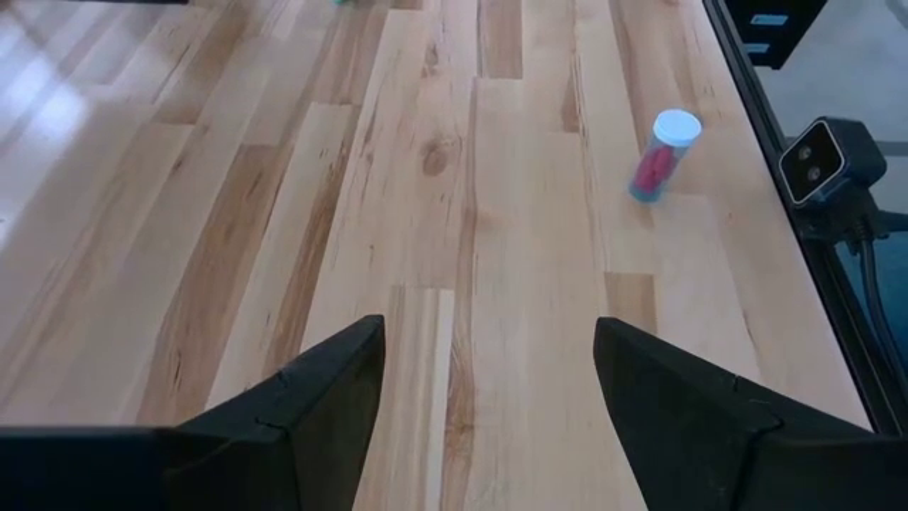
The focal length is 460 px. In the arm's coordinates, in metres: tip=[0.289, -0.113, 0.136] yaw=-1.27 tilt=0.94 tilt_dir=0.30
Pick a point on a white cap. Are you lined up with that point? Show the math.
White cap: pixel (676, 128)
Going straight down, the gripper lands at: (478, 462)
Gap right in the picture ≈ 0.123 m
Gap up in the picture ≈ 0.175 m
Picture right, in the arm's axes = (cos(yaw), sin(yaw)) = (cos(-1.27), sin(-1.27)) = (0.296, -0.955)
Picture up, in the arm's axes = (-sin(yaw), cos(yaw)) = (0.955, 0.296)
Move = gap right × picture right + gap up × picture up = 0.123 × (0.296, -0.955) + 0.175 × (0.955, 0.296) = (0.204, -0.066) m
New position = tip + move = (0.289, -0.113) + (0.204, -0.066) = (0.493, -0.179) m
Distance to move = √(0.204² + (-0.066)²) = 0.214 m
Lined up (within 0.02 m)? 0.214 ≥ 0.02, so no
